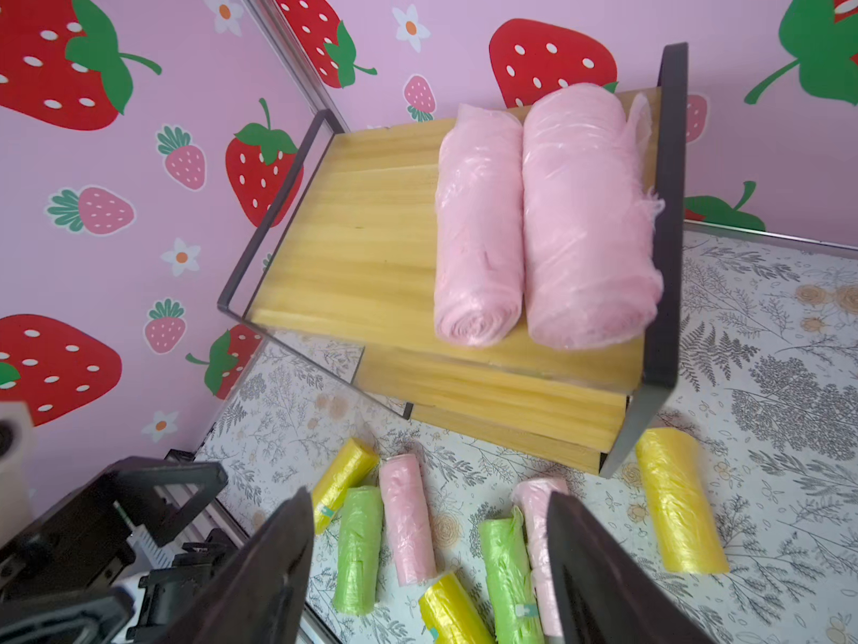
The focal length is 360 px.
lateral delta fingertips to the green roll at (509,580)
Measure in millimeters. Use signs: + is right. 92
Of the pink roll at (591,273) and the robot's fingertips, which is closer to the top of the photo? The pink roll at (591,273).
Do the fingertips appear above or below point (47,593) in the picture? Above.
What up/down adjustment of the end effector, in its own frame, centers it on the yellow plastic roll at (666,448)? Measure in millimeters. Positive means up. -219
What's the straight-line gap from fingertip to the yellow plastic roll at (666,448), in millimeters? 423
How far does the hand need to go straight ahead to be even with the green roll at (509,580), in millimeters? 176
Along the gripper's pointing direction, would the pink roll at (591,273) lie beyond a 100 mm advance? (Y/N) N.
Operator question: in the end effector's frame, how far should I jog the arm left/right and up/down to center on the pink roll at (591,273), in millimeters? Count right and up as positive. [70, 33]
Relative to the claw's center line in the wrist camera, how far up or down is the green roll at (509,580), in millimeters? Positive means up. -339
